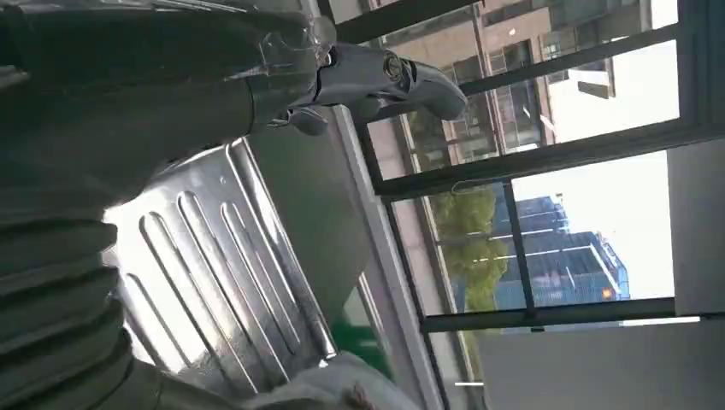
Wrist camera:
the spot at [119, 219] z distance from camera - 0.260 meters
